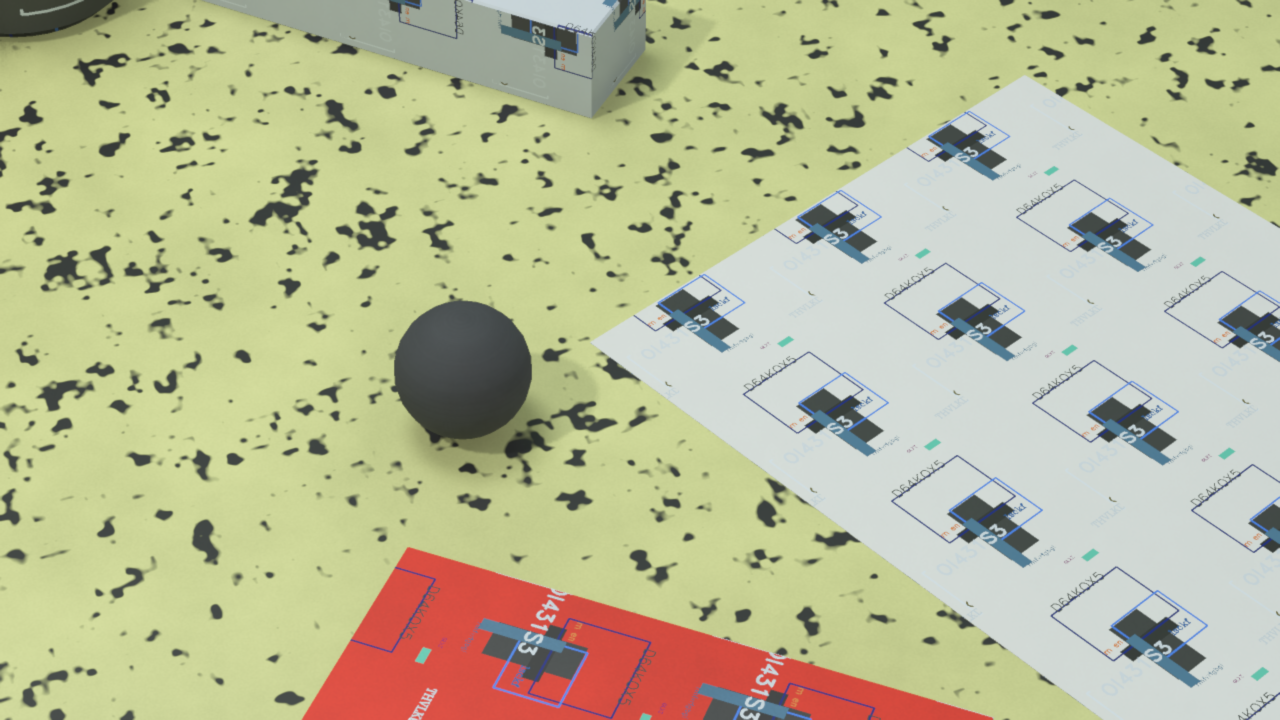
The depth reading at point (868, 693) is 0.88 meters.
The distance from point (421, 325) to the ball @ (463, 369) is 0.02 meters.
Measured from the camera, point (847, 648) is 0.91 meters away.
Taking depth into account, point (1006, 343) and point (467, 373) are 0.18 meters apart.
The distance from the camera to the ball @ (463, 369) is 0.95 meters.
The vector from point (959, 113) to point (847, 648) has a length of 0.26 meters.
